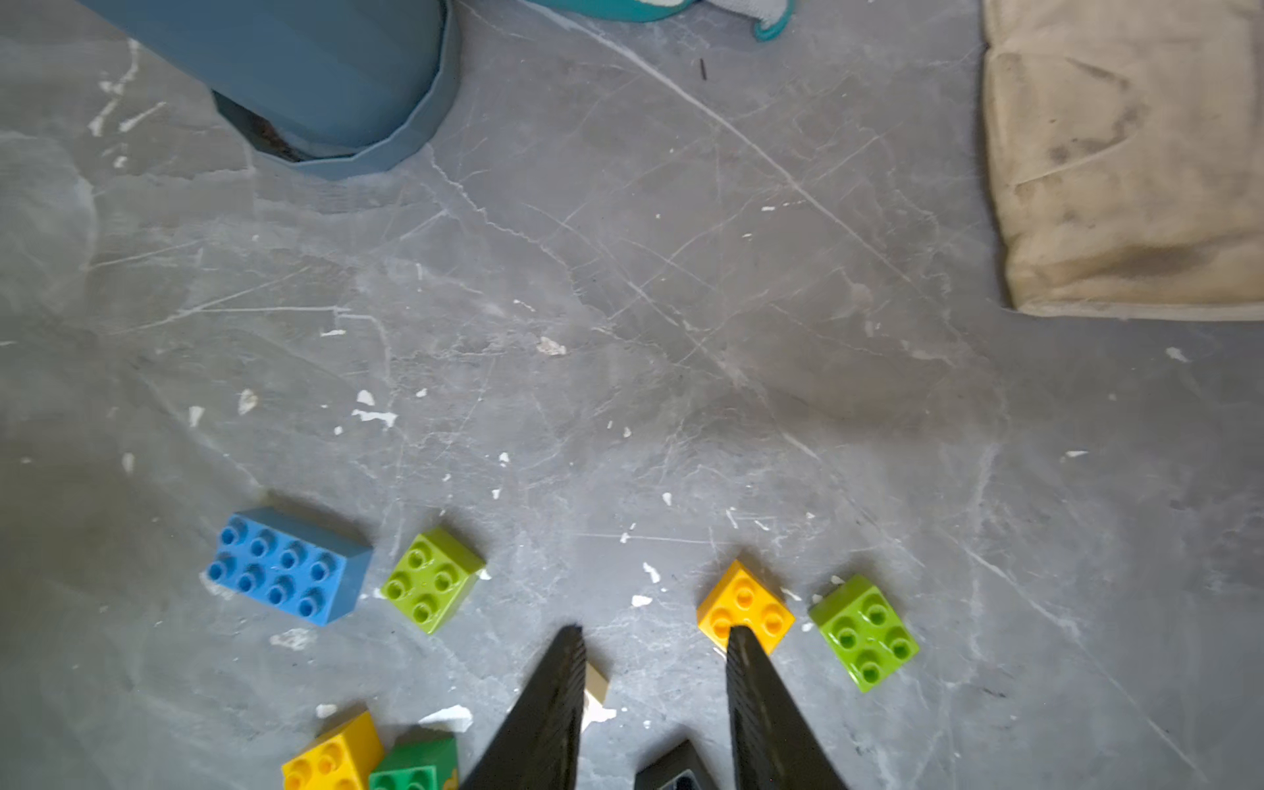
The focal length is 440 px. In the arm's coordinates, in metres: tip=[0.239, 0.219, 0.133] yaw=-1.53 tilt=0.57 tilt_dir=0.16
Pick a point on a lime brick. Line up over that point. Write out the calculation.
Lime brick: pixel (858, 621)
Going straight down, the gripper lands at: (668, 530)
Gap right in the image: about 0.086 m
Gap up in the image: about -0.032 m
Image right, in the arm's axes = (cos(yaw), sin(yaw)) = (cos(-1.53), sin(-1.53)) = (0.041, -0.999)
Image up, in the arm's axes = (-sin(yaw), cos(yaw)) = (0.999, 0.041)
Move = gap right * image right + gap up * image up = 0.086 * (0.041, -0.999) + (-0.032) * (0.999, 0.041) = (-0.028, -0.087) m
New position = tip + move = (0.239, 0.219) + (-0.028, -0.087) = (0.211, 0.132) m
Length of the move = sqrt((-0.028)^2 + (-0.087)^2) = 0.091 m
Lined up already (within 0.02 m)? 0.091 >= 0.02, so no
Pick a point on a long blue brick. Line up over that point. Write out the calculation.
Long blue brick: pixel (283, 561)
Going straight down, the gripper lands at: (668, 530)
Gap right in the image: about -0.182 m
Gap up in the image: about -0.013 m
Image right, in the arm's axes = (cos(yaw), sin(yaw)) = (cos(-1.53), sin(-1.53)) = (0.041, -0.999)
Image up, in the arm's axes = (-sin(yaw), cos(yaw)) = (0.999, 0.041)
Move = gap right * image right + gap up * image up = -0.182 * (0.041, -0.999) + (-0.013) * (0.999, 0.041) = (-0.020, 0.181) m
New position = tip + move = (0.239, 0.219) + (-0.020, 0.181) = (0.219, 0.400) m
Length of the move = sqrt((-0.020)^2 + 0.181^2) = 0.182 m
Lined up already (within 0.02 m)? 0.182 >= 0.02, so no
